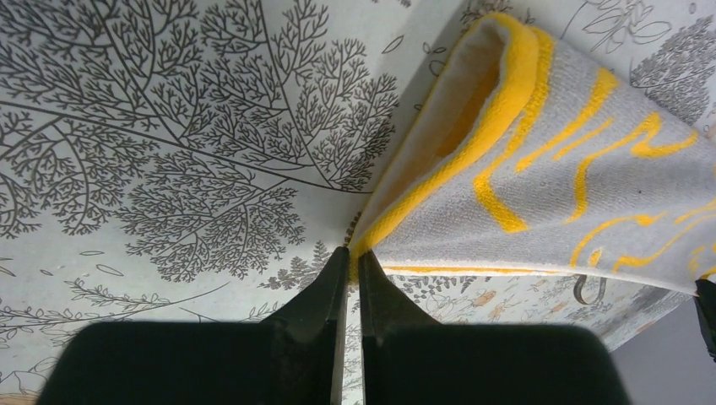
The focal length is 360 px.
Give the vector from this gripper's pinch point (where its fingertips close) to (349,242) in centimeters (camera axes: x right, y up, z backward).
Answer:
(-0.2, 0.4, -1.0)

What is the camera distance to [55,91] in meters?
0.08

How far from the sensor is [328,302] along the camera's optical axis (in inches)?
3.45

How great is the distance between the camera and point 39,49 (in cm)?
7.6

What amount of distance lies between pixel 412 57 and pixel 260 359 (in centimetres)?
10.2

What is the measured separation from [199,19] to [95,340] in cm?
7.6

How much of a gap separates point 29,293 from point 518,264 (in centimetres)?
22.6

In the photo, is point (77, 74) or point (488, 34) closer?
point (77, 74)

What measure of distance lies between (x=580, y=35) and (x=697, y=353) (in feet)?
2.64

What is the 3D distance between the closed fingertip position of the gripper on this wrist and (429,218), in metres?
0.04

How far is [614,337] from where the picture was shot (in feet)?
1.93

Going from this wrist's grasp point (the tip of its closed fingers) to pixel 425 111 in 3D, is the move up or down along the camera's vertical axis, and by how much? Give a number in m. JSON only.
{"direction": "up", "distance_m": 0.052}

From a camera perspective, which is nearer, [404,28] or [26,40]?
[26,40]

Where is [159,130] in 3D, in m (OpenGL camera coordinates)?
(-0.054, 0.020, -0.097)

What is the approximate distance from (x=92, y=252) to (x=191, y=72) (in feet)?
0.23

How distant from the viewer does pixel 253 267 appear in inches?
5.78

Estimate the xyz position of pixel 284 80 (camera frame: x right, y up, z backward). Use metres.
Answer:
(-0.021, 0.035, -0.101)

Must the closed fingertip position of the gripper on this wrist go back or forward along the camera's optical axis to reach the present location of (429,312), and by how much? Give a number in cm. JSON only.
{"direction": "forward", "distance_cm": 9.1}

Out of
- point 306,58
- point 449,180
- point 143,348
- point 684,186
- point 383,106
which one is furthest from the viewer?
point 684,186

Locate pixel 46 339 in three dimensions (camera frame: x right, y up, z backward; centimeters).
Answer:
(-11.4, -4.9, -13.1)

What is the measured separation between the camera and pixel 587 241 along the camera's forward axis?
24.2 cm

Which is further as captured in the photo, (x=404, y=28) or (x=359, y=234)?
(x=359, y=234)

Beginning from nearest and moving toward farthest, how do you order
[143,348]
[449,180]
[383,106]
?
[143,348] → [383,106] → [449,180]

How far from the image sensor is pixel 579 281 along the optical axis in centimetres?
32.4

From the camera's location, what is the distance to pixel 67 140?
0.09m

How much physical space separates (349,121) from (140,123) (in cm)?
5.9

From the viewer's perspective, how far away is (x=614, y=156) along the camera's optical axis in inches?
7.32
